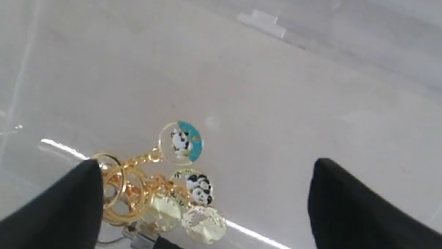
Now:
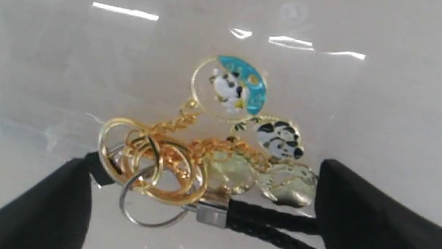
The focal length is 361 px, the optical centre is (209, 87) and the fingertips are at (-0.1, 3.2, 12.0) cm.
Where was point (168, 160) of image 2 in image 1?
[128, 189]
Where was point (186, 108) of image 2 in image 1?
[151, 152]
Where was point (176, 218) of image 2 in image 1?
[116, 241]
